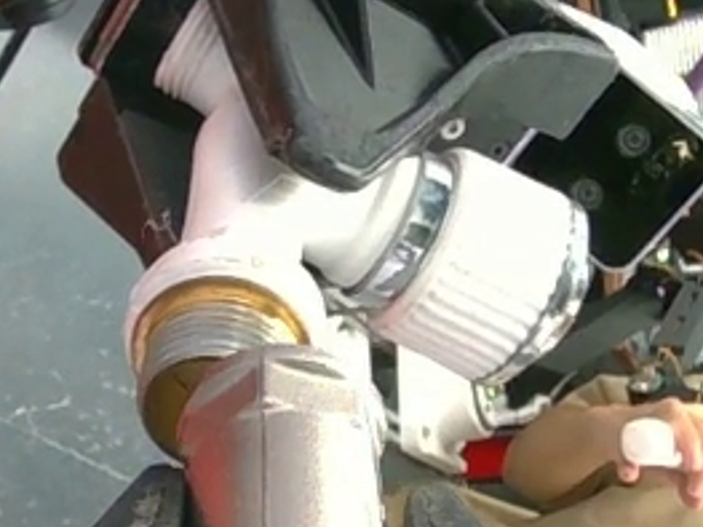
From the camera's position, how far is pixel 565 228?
201 millimetres

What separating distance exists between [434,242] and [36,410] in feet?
1.657

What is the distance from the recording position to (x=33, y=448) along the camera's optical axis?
0.642 metres

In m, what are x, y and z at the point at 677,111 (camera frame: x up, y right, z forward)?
(0.038, 0.080, 0.293)

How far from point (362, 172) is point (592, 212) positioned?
0.146 m

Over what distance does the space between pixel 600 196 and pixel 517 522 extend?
0.837m

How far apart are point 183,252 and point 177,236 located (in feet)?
0.085

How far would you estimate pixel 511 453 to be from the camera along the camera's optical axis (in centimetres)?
112.9

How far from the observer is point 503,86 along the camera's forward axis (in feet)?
0.774

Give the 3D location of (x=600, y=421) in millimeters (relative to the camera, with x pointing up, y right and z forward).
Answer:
(-145, 226, 1065)

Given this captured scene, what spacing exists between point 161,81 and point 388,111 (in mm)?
50

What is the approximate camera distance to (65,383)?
26.83 inches

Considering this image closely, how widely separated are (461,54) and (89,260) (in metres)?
0.524

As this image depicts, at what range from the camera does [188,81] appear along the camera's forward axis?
0.213 metres

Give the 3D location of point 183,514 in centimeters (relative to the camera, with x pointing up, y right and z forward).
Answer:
(-2.4, -1.6, 10.8)

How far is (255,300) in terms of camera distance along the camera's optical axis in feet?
0.524

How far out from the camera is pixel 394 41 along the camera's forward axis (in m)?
0.220

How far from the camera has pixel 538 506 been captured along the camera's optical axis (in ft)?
3.640
